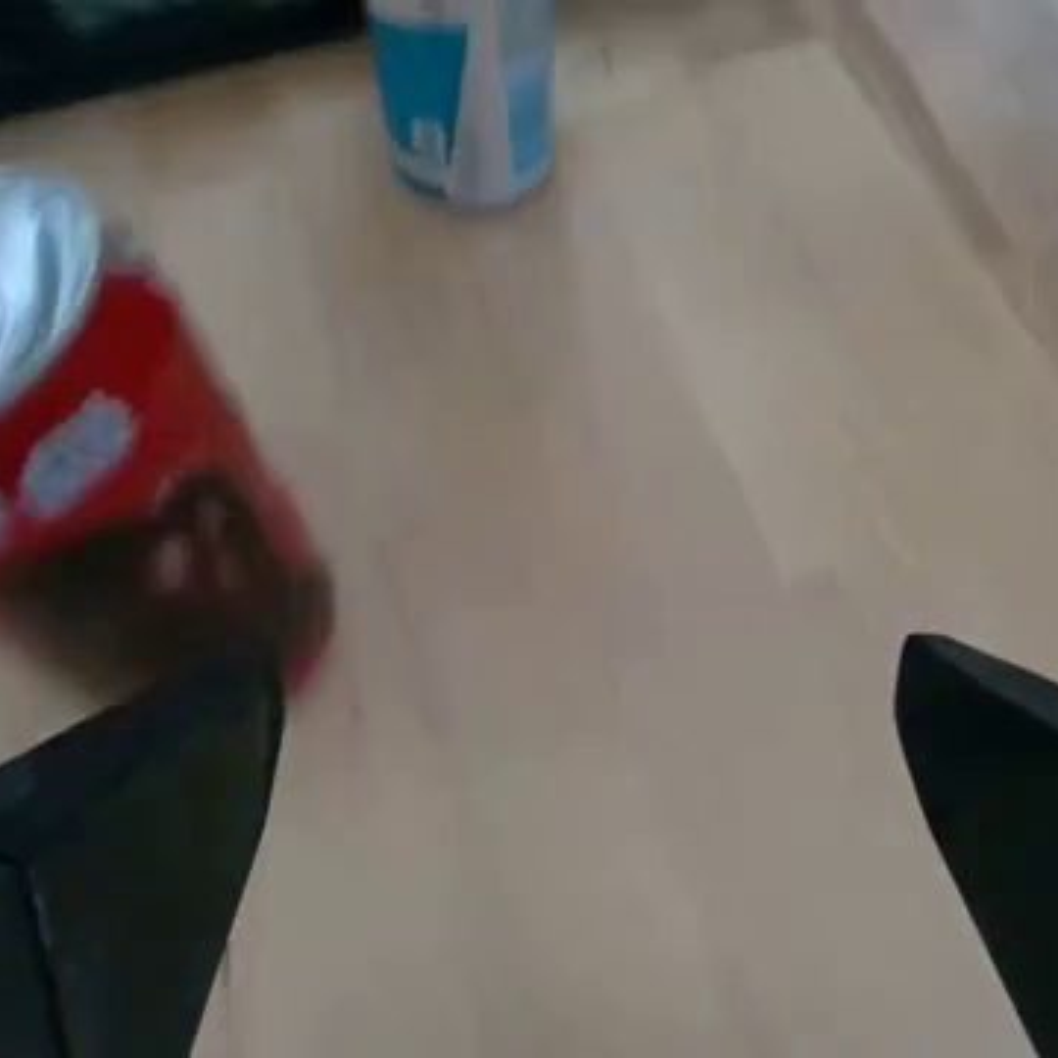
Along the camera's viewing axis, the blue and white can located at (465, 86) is two hundred sixty-one millimetres out.
